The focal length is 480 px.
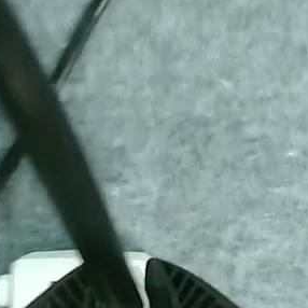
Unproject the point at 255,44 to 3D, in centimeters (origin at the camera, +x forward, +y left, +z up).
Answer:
(17.4, -3.6, 3.9)

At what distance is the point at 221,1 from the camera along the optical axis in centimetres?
17.5

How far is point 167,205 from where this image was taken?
0.18 m

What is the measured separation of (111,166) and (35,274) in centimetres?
4.7

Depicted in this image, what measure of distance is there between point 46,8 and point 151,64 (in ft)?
0.14

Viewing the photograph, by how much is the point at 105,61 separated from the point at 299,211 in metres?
0.09

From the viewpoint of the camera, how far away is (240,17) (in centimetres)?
17.5

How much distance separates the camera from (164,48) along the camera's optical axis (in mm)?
178

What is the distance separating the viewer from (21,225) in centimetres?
18.6

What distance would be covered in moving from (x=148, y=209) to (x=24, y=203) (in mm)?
47

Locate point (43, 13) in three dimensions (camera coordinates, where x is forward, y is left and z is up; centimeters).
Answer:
(18.3, 4.1, 5.2)

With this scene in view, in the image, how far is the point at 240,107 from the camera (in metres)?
0.17

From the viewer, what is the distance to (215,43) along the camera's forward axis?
0.577 ft

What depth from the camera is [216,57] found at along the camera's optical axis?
17.6cm
